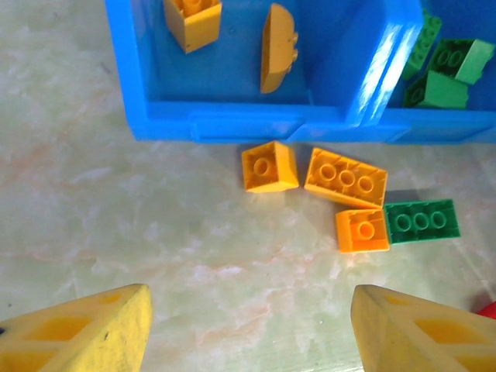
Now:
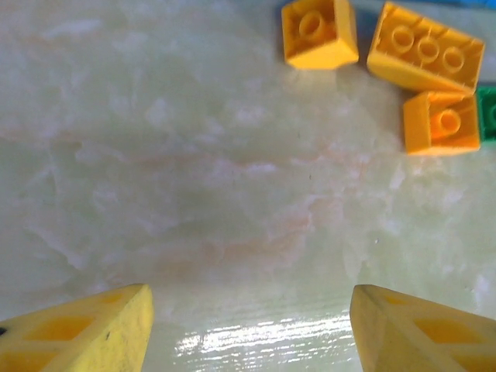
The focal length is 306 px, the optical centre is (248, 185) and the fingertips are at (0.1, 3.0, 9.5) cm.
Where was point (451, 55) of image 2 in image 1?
[363, 181]
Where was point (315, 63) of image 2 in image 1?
[267, 189]
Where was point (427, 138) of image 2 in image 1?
[349, 244]
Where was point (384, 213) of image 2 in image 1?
[326, 299]
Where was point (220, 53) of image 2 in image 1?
[198, 185]
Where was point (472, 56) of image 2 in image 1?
[378, 181]
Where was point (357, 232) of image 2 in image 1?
[306, 315]
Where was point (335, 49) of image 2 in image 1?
[278, 185]
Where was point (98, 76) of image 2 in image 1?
[109, 208]
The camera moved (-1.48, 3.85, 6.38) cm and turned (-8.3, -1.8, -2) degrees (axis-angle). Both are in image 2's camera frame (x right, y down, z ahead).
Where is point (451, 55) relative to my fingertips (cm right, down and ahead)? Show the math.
In image 1: (363, 181)
Lens distortion: small
Without the rotation = (363, 181) rotated by (8.3, 1.8, 2) degrees = (376, 140)
Shift in y = 140 - 55 = 85 px
Pixels from centre = 140 - 185 = -45 px
Depth = (focal length × move down - pixels from centre × move ahead) / shift = (306 × 3.85 - (-45) × 6.38) / 85 = (1178.1 - (-287.1)) / 85 = 1465.2 / 85 = 17.2 cm
Right of the camera ≈ 11.6 cm
Down from the camera ≈ -7.5 cm
From the fingertips = (right, down, depth) - fingertips = (11.6, -7.5, 17.2) - (0.1, 3.0, 9.5) = (11.5, -10.5, 7.7) cm
Would closing now pinch that exact spot? no
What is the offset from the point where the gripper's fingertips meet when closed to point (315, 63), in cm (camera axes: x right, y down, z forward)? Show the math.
In image 1: (267, 189)
Lens distortion: small
Without the rotation = (267, 189) rotated by (8.3, 1.8, 2) degrees = (278, 145)
Shift in y = 145 - 63 = 82 px
Pixels from centre = 145 - 185 = -40 px
Depth = (focal length × move down - pixels from centre × move ahead) / shift = (306 × 3.85 - (-40) × 6.38) / 82 = (1178.1 - (-255.2)) / 82 = 1433.3 / 82 = 17.5 cm
Right of the camera = (x - centre x) × depth / focal length = (315 - 248) × 17.5 / 306 = 3.8 cm
Down from the camera = (y - centre y) × depth / focal length = (63 - 185) × 17.5 / 306 = -7.0 cm
From the fingertips = (right, down, depth) - fingertips = (3.8, -7.0, 17.5) - (0.1, 3.0, 9.5) = (3.7, -10.0, 8.0) cm
Would closing now pinch that exact spot? no
